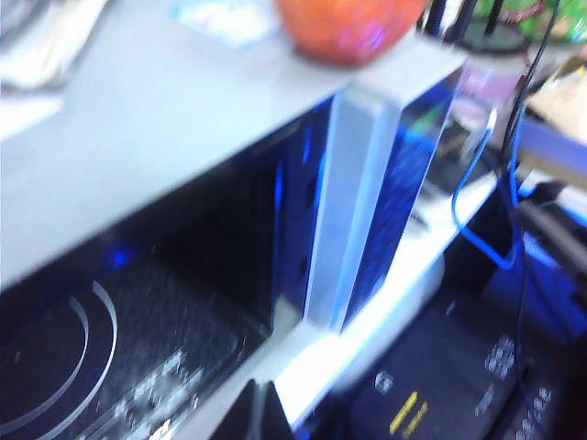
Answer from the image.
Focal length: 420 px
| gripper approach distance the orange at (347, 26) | 14 centimeters |
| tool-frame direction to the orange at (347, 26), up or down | up |
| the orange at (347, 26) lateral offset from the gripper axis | 3 centimeters right |
